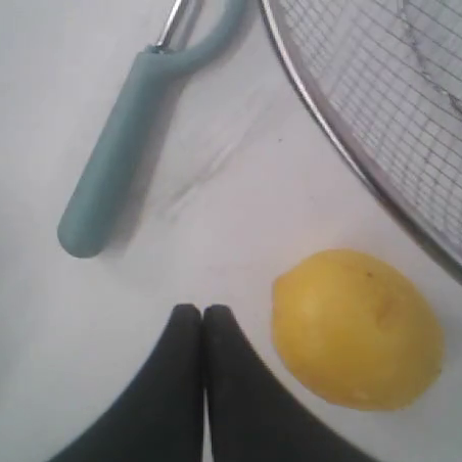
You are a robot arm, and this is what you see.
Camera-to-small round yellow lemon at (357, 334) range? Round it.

7 inches

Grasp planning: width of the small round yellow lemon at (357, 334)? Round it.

2 inches

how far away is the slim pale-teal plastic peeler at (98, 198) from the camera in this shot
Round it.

9 inches

